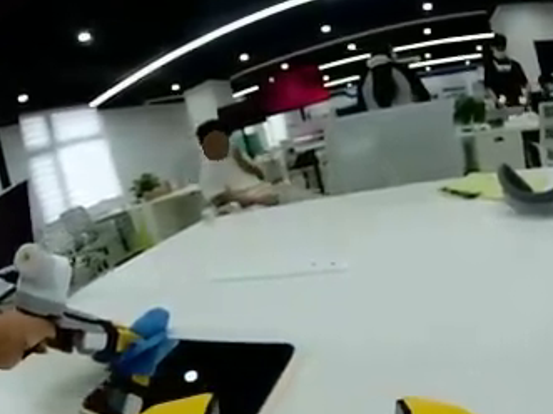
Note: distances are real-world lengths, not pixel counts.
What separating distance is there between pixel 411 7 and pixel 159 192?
452.6 cm

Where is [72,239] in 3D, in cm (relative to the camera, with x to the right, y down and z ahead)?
(-254.9, 34.5, 386.9)

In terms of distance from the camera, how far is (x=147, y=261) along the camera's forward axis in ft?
3.185

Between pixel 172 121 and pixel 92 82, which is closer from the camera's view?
pixel 92 82

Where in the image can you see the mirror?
(213, 378)

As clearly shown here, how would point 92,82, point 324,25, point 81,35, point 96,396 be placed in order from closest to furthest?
1. point 96,396
2. point 81,35
3. point 92,82
4. point 324,25

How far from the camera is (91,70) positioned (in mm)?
4065

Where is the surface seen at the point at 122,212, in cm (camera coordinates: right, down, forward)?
(-205.6, 4.2, 441.2)

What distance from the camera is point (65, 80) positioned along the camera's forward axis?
3975 mm

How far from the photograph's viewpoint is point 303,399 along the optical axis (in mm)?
269

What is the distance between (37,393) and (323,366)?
0.402 metres

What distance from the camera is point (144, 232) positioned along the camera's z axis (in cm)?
404.2

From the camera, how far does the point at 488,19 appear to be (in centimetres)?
454.3

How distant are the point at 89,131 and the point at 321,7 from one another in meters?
3.861

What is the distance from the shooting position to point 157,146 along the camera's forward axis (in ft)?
19.301

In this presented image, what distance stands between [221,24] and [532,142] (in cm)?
355.3

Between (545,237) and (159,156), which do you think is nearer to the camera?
(545,237)

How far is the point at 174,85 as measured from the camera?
569.7cm
